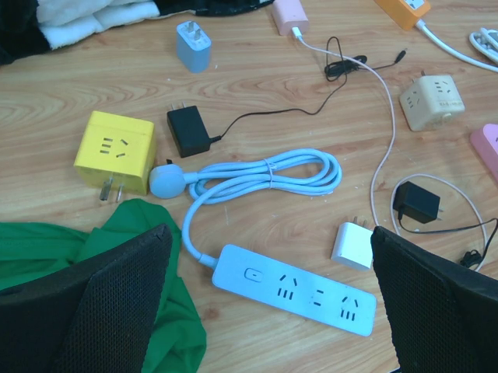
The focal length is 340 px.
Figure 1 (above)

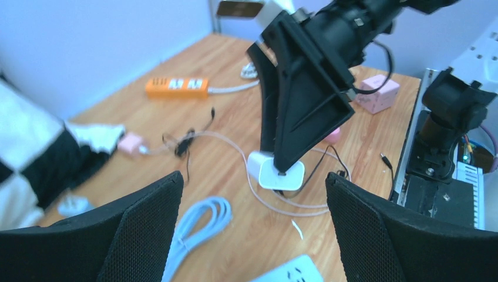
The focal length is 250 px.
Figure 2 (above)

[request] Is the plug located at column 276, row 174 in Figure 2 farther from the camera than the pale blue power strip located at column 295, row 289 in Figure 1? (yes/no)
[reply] no
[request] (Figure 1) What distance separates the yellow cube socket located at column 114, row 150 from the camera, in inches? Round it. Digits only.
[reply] 12
